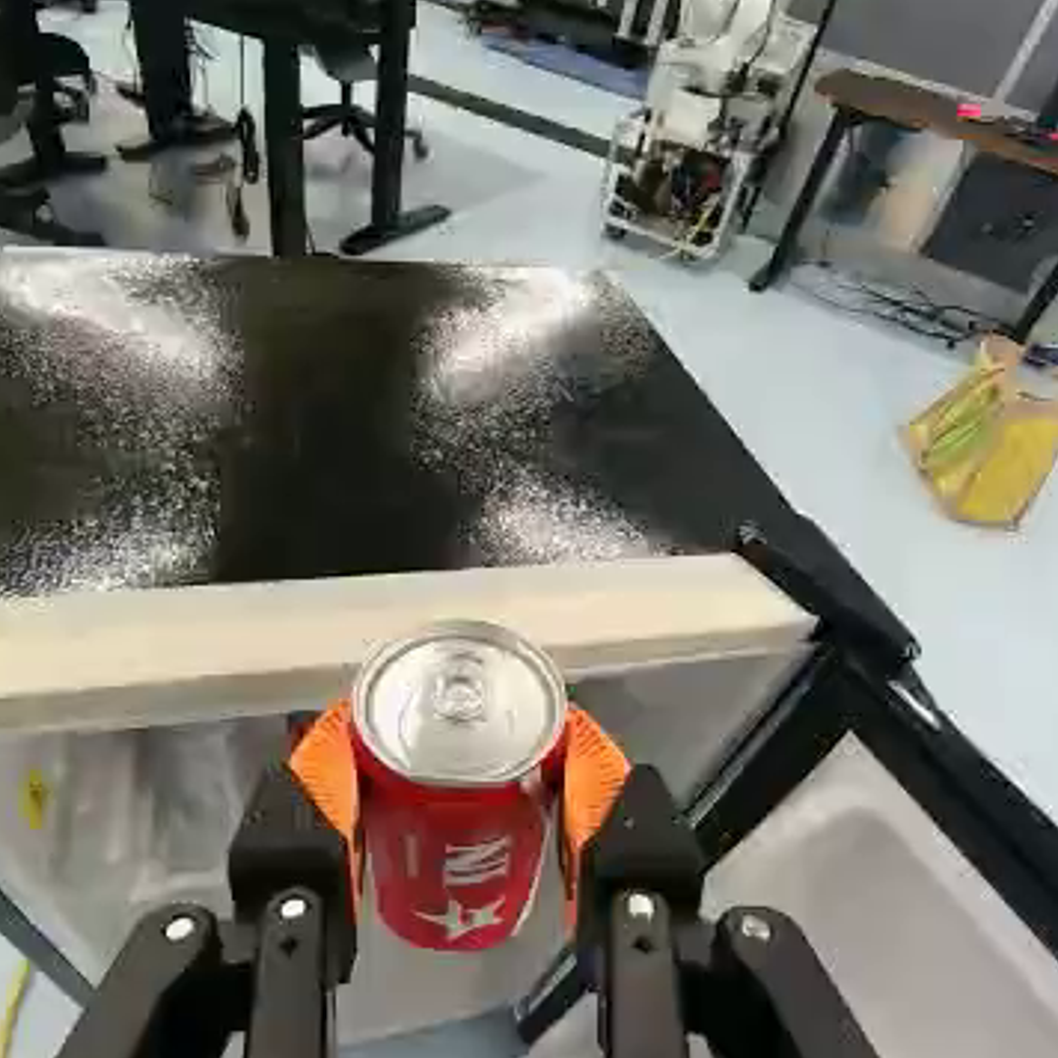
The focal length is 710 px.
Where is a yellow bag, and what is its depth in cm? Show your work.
Location: (985, 444)
Edge pixels: (946, 394), (1042, 483)
Size in the image = √((1042 - 946)² + (483 - 394)²) = 131 px
Physical size ≈ 36.2 cm
Depth = focal length × physical size / size in the image = 710 × 36.2 / 131 = 196.2 cm
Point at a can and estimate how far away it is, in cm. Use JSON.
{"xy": [456, 708], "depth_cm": 18.0}
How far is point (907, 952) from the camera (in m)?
0.34
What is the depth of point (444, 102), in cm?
377.7
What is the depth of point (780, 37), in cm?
253.5
